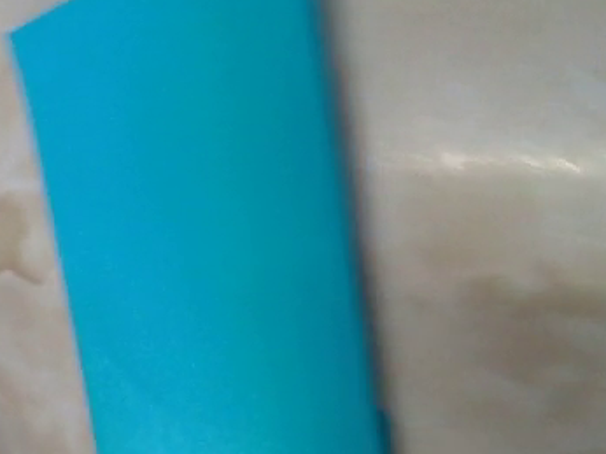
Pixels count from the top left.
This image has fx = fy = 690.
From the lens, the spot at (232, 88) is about 14.5 cm away.
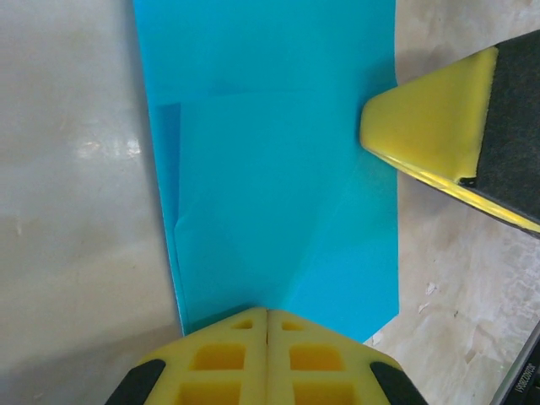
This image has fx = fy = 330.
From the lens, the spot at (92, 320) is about 6.7 cm away.
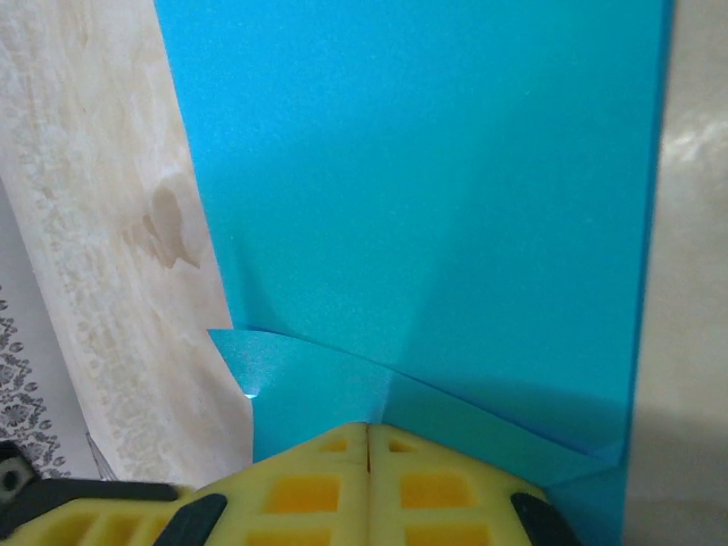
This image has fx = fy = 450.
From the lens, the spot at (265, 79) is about 8.6 cm away.
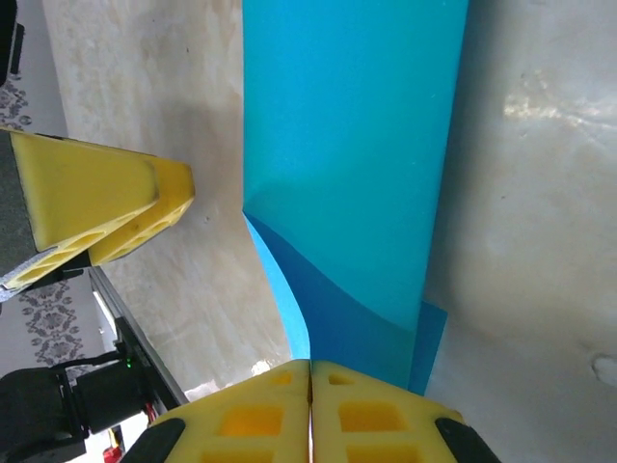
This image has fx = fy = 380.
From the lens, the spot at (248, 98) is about 14.3 cm away.
